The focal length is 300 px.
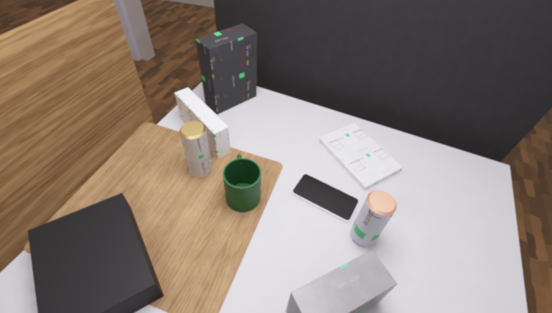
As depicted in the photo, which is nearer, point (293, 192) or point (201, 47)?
point (293, 192)

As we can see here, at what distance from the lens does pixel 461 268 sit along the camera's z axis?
0.597m

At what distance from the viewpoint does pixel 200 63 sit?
0.773m

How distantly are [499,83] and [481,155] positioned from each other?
9.25 inches

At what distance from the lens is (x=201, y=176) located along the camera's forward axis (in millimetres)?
700

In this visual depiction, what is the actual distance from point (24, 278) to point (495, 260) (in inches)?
35.26

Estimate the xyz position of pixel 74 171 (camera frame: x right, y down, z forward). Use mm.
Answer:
(-695, 50, 1048)

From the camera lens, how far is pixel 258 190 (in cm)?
62.8

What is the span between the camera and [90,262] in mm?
504

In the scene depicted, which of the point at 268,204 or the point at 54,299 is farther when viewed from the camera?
the point at 268,204

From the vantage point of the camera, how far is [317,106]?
0.903m

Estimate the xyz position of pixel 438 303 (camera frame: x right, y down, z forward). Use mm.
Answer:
(296, 267, 551)

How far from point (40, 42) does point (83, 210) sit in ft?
1.770

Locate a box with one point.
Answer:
(207, 117)

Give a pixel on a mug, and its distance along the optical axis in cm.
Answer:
(242,177), 68.2 cm

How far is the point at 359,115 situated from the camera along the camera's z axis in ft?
3.130

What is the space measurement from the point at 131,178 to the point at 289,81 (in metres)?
0.549

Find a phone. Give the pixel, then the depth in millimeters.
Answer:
[326,197], 680 millimeters

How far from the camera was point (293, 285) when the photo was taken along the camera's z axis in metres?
0.559

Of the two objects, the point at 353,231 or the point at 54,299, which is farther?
the point at 353,231
